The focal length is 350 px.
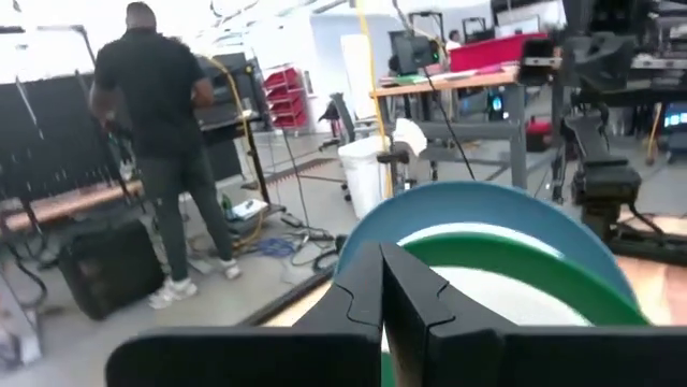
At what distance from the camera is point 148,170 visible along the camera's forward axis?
79.78 inches

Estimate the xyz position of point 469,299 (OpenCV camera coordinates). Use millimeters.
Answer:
(24, 20, 68)

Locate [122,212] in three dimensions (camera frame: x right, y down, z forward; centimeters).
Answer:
(-174.1, 12.3, 268.7)

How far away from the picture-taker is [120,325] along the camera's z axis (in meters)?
2.151

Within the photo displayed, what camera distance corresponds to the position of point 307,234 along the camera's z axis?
2.842m

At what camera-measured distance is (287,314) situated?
59.8cm

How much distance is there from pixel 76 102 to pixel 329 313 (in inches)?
122.78

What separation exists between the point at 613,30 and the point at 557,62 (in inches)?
2.69

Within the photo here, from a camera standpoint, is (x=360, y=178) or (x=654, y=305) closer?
(x=654, y=305)

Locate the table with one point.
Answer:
[238, 127]

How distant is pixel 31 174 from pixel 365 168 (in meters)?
2.352

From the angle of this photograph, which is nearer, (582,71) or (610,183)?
(582,71)

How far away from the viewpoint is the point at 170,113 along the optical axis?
6.535 feet

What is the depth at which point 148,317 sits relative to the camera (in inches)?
86.16

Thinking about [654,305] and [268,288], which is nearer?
[654,305]

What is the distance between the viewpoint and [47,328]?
224.7 centimetres

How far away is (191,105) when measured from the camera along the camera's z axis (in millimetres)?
2096

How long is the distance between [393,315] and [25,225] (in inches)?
122.25
